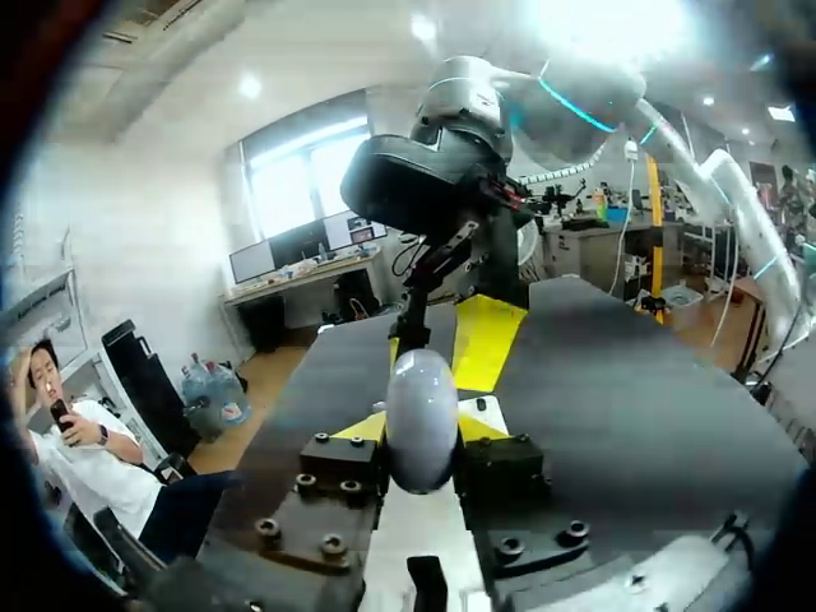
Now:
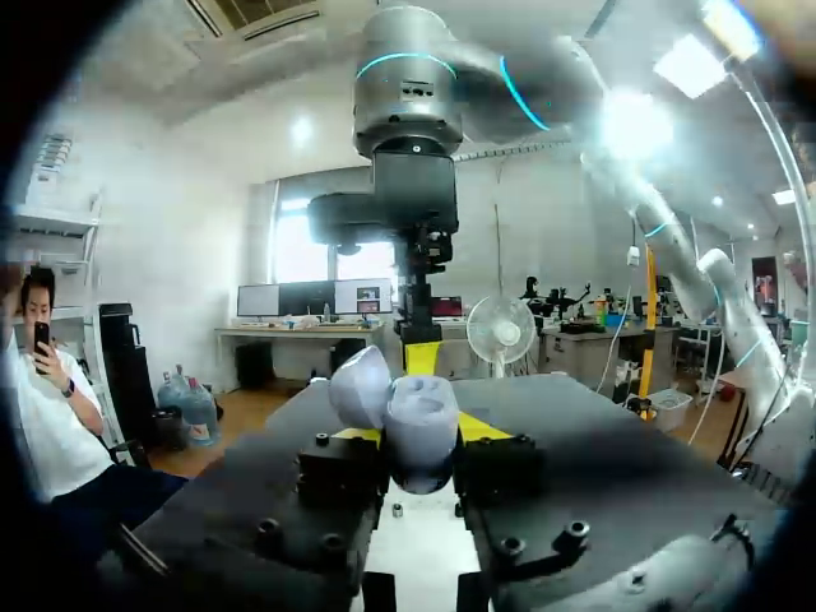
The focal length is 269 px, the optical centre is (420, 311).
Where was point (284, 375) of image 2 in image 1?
[297, 325]
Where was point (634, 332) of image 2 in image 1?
[638, 226]
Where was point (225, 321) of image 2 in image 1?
[225, 293]
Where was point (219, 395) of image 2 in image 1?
[240, 367]
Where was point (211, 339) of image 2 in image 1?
[217, 315]
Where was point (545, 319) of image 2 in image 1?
[544, 217]
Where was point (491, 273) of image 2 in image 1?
hidden
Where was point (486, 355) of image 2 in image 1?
hidden
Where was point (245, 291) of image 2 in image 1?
[237, 257]
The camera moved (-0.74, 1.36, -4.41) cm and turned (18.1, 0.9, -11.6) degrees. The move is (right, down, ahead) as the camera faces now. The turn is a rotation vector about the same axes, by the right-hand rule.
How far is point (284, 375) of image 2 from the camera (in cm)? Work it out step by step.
In image 1: (297, 325)
Lens distortion: too large to triangulate
Depth by eye: about 274.4 cm
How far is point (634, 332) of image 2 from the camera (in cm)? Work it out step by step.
In image 1: (638, 226)
Lens distortion: too large to triangulate
Depth by eye: about 129.5 cm
